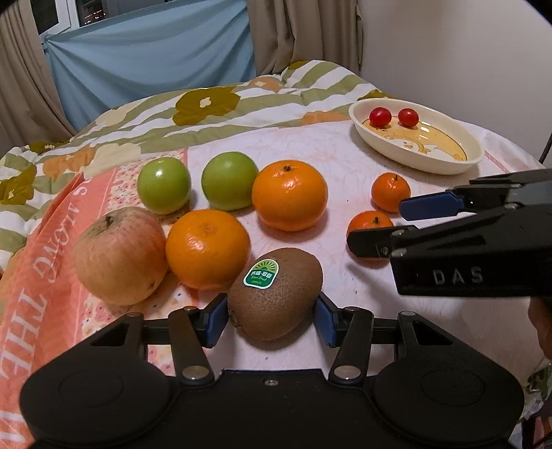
Which half of a mirrored copy of this photo contains the apple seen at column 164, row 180, right or left?
Answer:
right
To reach the apple starting at the kiwi, which would be the wrong way to move in the image, right or left?
Answer:
right
If a radar at the camera scanned the scene, which of the apple or the kiwi would give the shorter echo delay?
Answer:
the kiwi
First claim: the kiwi is nearer the camera than the apple. Second claim: the apple is nearer the camera than the kiwi. Which is true, the second claim or the first claim?
Answer:
the first claim
